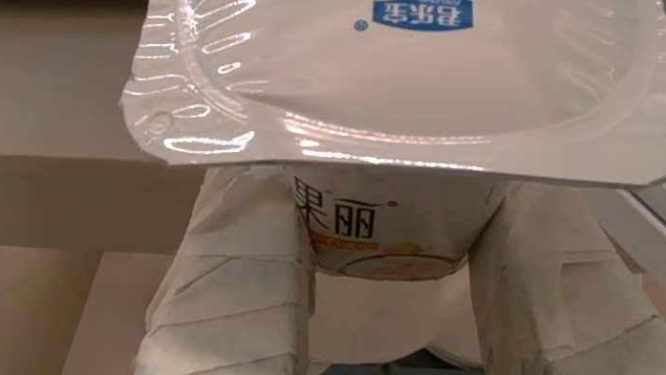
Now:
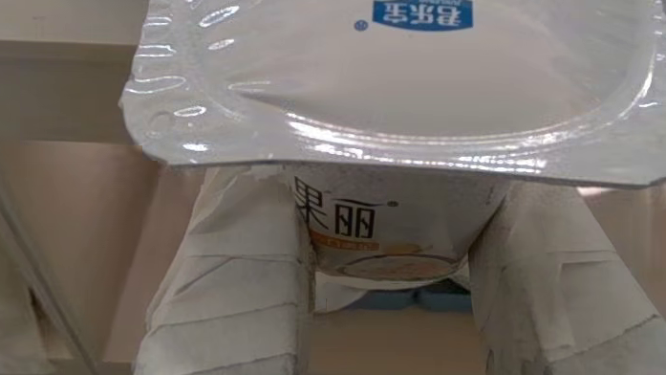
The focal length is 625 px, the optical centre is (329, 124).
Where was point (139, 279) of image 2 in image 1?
[85, 346]
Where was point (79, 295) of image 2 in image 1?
out of view
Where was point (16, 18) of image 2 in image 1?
out of view
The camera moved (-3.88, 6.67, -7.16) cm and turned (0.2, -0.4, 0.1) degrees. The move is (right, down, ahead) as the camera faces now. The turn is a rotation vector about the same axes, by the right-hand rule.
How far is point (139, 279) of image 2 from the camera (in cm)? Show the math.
Match in image 1: (85, 346)
Lens distortion: small
Without the rotation = (85, 346) rotated by (-0.2, 0.4, -0.1) degrees = (90, 348)
Disparity in y = 348 − 279 = 69 px
Pixels from centre = 348 − 124 = 224 px
Depth = (focal length × move down − pixels from centre × move ahead) ÷ disparity = (625 × 6.67 − 224 × (-7.16)) ÷ 69 = (4168.75 − (-1603.84)) ÷ 69 = 5772.59 ÷ 69 = 83.7 cm
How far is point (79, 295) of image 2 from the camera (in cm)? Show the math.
Match in image 1: out of view, so can't triangulate
Estimated depth ≈ 68.3 cm
